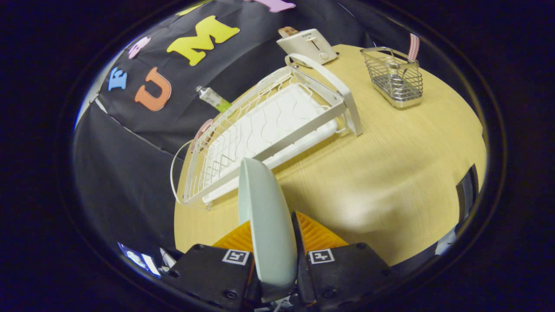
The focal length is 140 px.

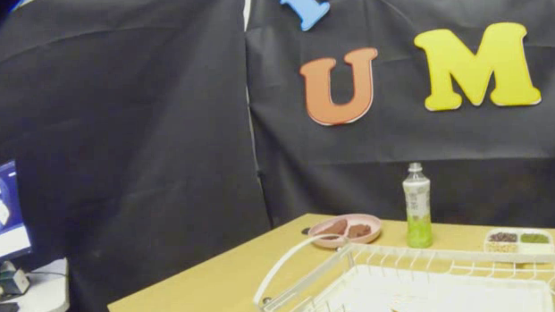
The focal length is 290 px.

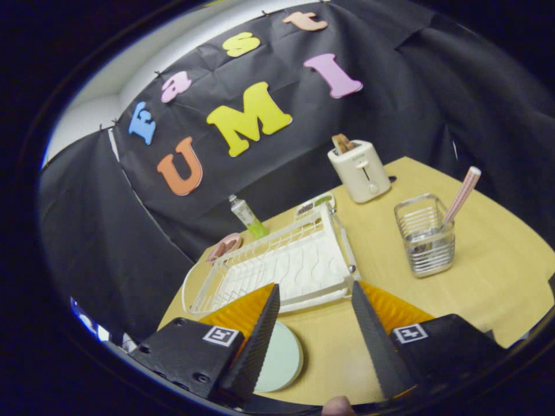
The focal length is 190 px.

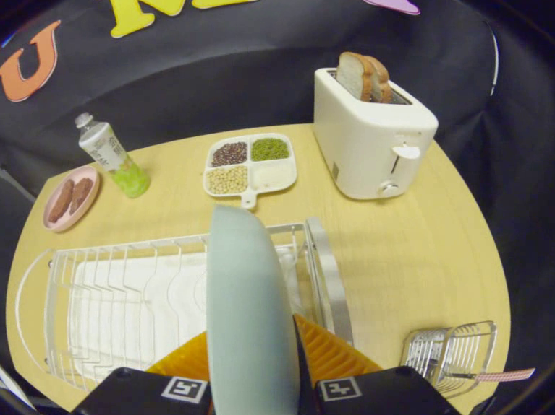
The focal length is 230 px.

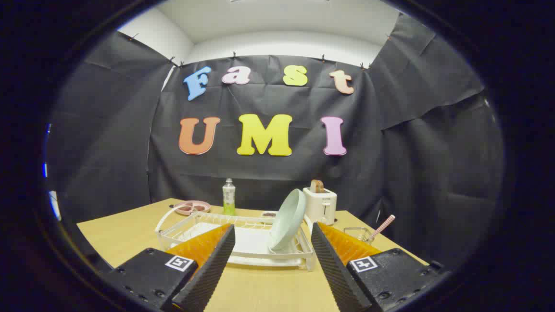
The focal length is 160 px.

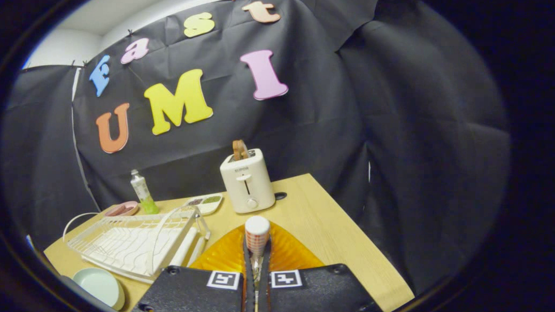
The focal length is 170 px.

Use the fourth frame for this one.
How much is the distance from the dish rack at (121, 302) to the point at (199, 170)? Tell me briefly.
Around 32 cm.

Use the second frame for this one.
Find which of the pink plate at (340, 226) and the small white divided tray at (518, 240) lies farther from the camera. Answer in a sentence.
It's the pink plate.

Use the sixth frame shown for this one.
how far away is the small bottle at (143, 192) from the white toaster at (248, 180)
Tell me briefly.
approx 44 cm

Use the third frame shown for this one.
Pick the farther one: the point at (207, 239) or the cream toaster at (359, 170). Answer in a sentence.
I'd go with the point at (207, 239).

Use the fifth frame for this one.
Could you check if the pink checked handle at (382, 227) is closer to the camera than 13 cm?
No

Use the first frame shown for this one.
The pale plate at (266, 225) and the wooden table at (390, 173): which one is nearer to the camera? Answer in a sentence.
It looks like the pale plate is nearer.

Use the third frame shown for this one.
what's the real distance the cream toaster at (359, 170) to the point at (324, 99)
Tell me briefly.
Close to 48 cm.

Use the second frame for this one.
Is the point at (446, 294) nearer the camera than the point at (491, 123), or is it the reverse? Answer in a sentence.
The point at (446, 294) is nearer.

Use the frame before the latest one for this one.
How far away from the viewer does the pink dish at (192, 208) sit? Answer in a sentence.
I'd say 65 cm.

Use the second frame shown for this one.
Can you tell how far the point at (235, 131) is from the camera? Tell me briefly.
Approximately 111 cm.

